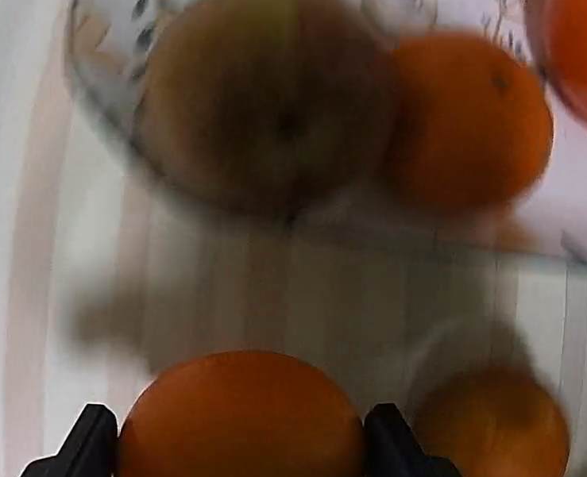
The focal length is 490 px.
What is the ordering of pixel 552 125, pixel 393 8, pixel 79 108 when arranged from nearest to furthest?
pixel 552 125, pixel 79 108, pixel 393 8

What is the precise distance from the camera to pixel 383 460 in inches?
3.69

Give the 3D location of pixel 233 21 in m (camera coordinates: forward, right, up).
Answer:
(0.099, -0.012, 0.048)

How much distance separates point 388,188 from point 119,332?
99 mm

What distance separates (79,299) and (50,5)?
0.119 m

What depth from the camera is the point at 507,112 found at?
0.127 meters

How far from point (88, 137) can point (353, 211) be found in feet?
0.314

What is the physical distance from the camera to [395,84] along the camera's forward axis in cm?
12.4

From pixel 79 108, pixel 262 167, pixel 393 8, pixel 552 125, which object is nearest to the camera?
pixel 262 167

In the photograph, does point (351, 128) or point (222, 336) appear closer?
point (351, 128)

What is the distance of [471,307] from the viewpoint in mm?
176

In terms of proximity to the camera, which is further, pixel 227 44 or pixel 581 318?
pixel 581 318

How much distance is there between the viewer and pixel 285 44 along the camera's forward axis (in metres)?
0.100

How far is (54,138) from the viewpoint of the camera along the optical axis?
6.15 inches

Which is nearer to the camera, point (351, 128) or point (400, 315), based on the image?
point (351, 128)

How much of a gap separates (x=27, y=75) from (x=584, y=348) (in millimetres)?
255

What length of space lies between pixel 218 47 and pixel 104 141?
0.256 ft

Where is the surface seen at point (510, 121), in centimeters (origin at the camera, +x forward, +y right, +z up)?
(12.7, 6.2, 3.4)

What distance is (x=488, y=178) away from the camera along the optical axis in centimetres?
13.2

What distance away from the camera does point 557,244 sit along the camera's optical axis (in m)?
0.164

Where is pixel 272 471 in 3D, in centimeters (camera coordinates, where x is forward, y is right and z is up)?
(9.0, -0.4, -4.7)

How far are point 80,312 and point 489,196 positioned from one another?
0.442 feet

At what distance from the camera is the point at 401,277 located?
0.172 m
